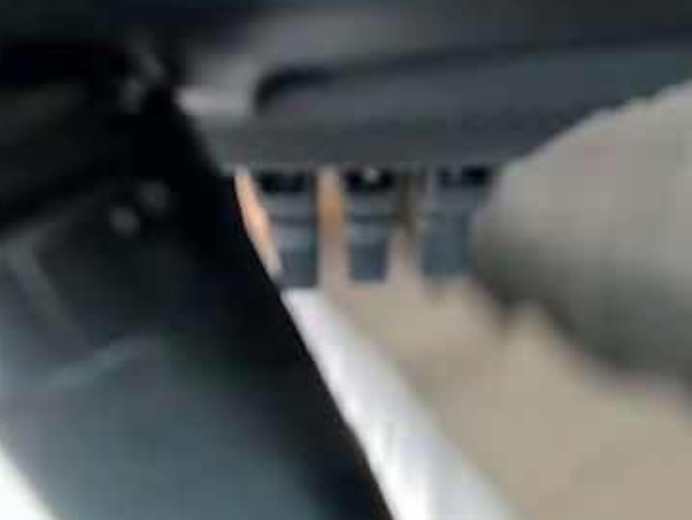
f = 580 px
Query: I'm wondering how far the surface at column 27, row 229 is from the surface at column 660, row 79.
1: 8.4 cm
2: 17.2 cm
Result: 1: 8.4 cm
Query: For the surface at column 340, row 75 and the surface at column 200, row 453, which is farther from the camera?
1: the surface at column 200, row 453
2: the surface at column 340, row 75
Result: 1: the surface at column 200, row 453
Query: If I'm looking through this camera, how far away is the surface at column 660, row 79?
1: 7.5 cm
2: 4.5 cm
Result: 1: 7.5 cm
Query: How far away does the surface at column 27, row 229 sit from the point where this was shot?
1: 13.2 cm
2: 4.4 cm
3: 22.9 cm
4: 7.6 cm
Result: 4: 7.6 cm
Query: Please determine how far apart the surface at column 204, row 428 and the surface at column 64, row 471 are.
1: 4.1 cm
2: 2.1 cm
Result: 2: 2.1 cm
Query: Can you tell if the surface at column 459, row 102 is more than 4 cm away from the camera?
1: Yes
2: No
Result: 1: Yes
